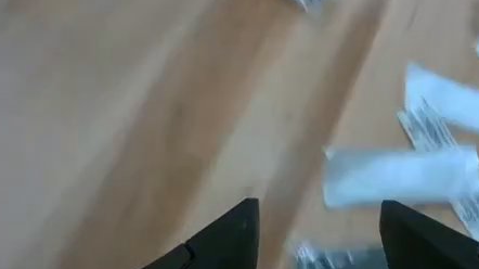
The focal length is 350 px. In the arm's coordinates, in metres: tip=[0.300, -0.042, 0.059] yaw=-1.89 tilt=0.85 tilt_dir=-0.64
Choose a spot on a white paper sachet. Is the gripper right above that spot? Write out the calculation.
White paper sachet: pixel (371, 176)
Spot straight below the gripper: (275, 249)
Offset right in the picture ≈ 0.046 m
Offset up in the picture ≈ 0.036 m
Picture right, in the arm's axes = (cos(yaw), sin(yaw)) = (cos(-1.89), sin(-1.89)) = (-0.314, -0.949)
Picture up, in the arm's axes = (-sin(yaw), cos(yaw)) = (0.949, -0.314)
Move = offset right × picture right + offset up × picture up = 0.046 × (-0.314, -0.949) + 0.036 × (0.949, -0.314) = (0.020, -0.055) m
Target = tip + move = (0.300, -0.042) + (0.020, -0.055) = (0.320, -0.097) m
Length of the move = √(0.020² + (-0.055)²) = 0.059 m
Lined up (within 0.02 m)? 0.059 ≥ 0.02, so no
